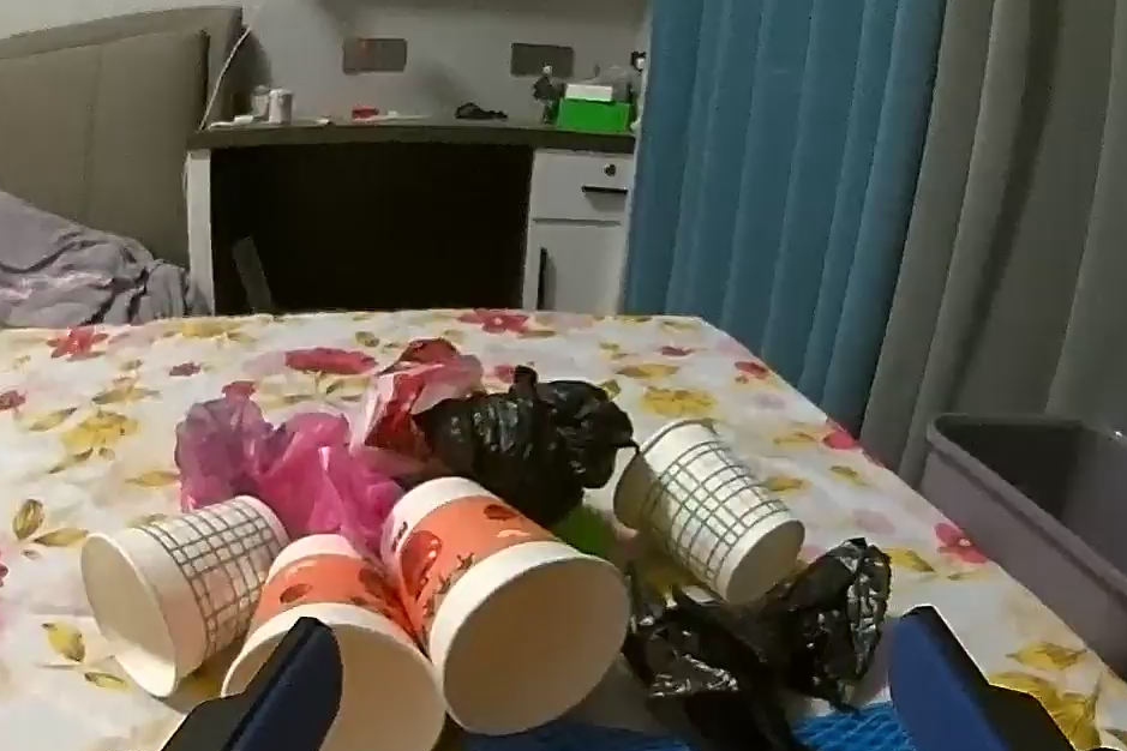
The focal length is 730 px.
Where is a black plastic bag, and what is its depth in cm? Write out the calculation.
Position in the image: (534, 440)
Edges: (467, 396), (608, 478)
Apparent span = √((608 - 467)² + (478 - 396)²) = 163 px
Actual span ≈ 7.2 cm
Depth = focal length · actual span / apparent span = 730 · 7.2 / 163 = 32.2 cm
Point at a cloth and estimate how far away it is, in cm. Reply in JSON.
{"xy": [54, 446], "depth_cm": 39.0}
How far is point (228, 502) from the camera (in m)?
0.28
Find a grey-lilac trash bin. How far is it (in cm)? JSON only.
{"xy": [1107, 533], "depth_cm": 51.1}
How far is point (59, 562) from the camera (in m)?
0.29
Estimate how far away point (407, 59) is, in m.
1.73
